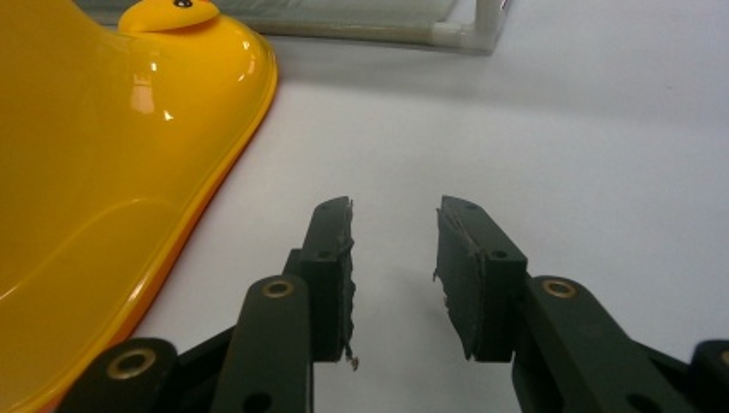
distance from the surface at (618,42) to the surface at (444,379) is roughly 18.4 cm
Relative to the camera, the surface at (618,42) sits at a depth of 18.5 cm.
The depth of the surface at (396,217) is 14.7 cm.
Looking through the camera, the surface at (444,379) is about 11.1 cm away.
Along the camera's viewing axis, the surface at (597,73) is 17.5 cm out.
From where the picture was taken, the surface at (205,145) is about 18.2 cm away.
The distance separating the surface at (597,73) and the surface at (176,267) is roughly 20.7 cm.
